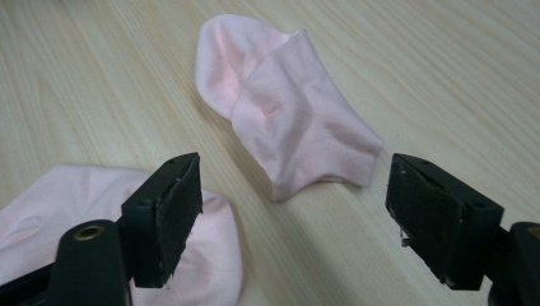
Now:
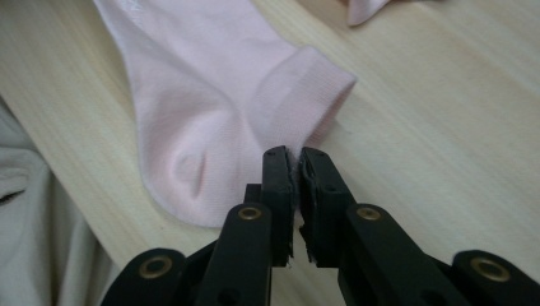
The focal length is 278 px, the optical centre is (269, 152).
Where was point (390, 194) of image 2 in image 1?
out of view
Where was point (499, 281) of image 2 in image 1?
on the gripper
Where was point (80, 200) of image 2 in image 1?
out of view
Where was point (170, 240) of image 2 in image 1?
out of view
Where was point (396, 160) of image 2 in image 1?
out of view
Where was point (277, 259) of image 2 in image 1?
on the gripper
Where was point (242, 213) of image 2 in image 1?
on the gripper
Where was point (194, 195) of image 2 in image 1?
out of view
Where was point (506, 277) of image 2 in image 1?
on the gripper
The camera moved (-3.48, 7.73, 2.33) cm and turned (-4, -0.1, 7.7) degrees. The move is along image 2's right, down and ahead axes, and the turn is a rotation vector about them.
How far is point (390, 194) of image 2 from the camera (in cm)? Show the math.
In image 1: out of view, so can't triangulate
Depth ≈ 11.8 cm
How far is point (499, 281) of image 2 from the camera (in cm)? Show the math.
In image 1: it moves with the camera, so can't triangulate
Depth ≈ 5.0 cm
